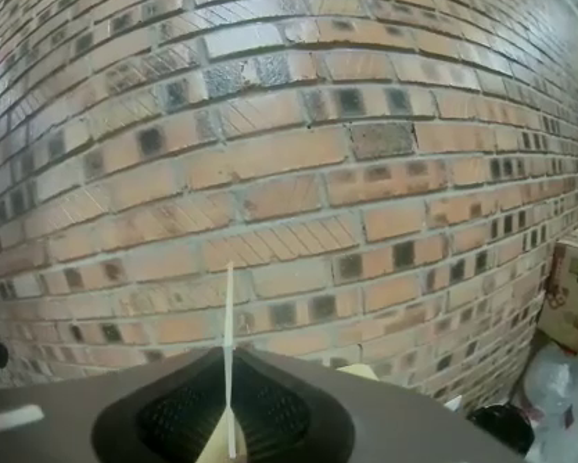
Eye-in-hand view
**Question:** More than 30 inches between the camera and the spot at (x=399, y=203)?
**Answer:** No

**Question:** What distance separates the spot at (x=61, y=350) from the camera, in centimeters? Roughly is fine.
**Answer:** Approximately 25 centimeters.

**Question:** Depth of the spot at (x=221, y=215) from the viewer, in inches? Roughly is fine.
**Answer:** That's 11 inches.

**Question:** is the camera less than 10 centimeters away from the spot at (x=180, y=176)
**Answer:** No

